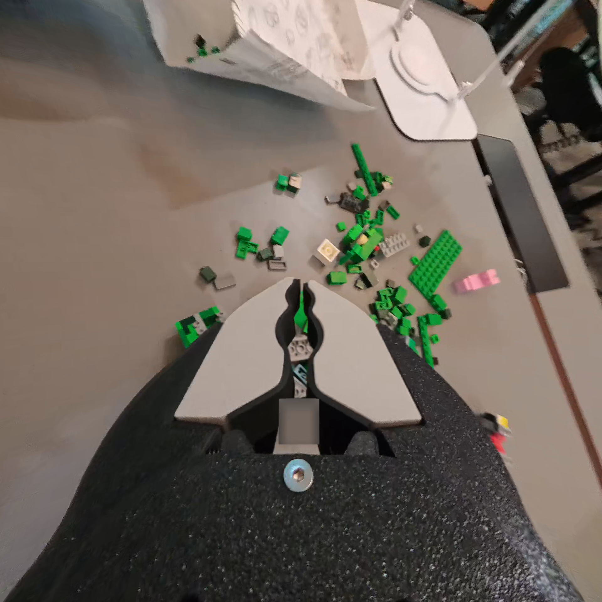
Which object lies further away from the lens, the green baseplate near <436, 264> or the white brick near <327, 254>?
green baseplate

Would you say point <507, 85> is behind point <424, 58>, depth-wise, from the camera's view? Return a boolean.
False

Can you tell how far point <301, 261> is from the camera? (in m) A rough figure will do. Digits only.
0.23

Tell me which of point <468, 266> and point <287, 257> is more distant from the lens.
point <468, 266>

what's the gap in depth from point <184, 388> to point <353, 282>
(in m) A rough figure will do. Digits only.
0.17

